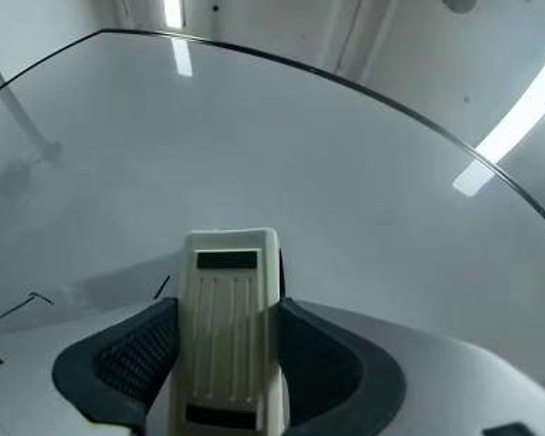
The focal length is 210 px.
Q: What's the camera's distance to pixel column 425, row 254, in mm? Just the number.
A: 161
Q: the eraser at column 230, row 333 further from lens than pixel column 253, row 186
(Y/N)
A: N
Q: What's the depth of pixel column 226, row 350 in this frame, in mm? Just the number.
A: 91
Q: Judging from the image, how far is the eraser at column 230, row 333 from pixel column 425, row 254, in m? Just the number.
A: 0.158
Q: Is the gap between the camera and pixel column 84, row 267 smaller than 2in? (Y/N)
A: N
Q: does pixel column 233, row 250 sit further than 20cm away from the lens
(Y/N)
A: N
